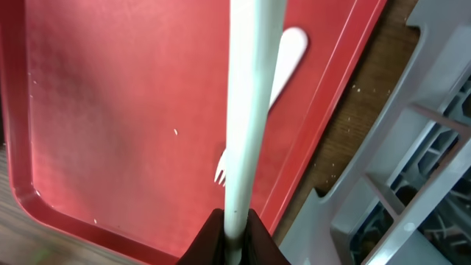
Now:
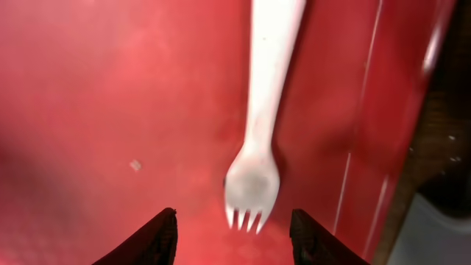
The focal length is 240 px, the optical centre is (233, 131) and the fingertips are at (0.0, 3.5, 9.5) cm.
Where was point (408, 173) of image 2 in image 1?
[312, 177]
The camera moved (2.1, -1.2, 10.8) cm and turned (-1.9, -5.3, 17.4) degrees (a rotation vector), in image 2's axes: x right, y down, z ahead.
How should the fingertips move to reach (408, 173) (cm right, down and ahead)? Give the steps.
In image 1: (312, 177)
Lens distortion: small
Corrected for the turn = (312, 177) rotated by (1.9, 5.3, -17.4) degrees = (346, 141)
Parallax in x = 346 − 408 = -62 px
Pixels from centre = 346 − 233 = 113 px
Depth = (focal length × move right − pixels from centre × move ahead) ÷ parallax = (240 × 2.1 − 113 × 10.8) ÷ (-62) = (504 − 1220.4) ÷ (-62) = -716.4 ÷ (-62) = 11.6 cm
Right of the camera = (x − centre x) × depth ÷ focal length = (408 − 233) × 11.6 ÷ 240 = 8.5 cm
Down from the camera = (y − centre y) × depth ÷ focal length = (173 − 131) × 11.6 ÷ 240 = 2.0 cm
Offset = (right, down, depth) − fingertips = (8.5, 2.0, 11.6) − (0.0, 3.5, 9.5) = (8.5, -1.5, 2.1) cm
Would closing now pinch that exact spot? no
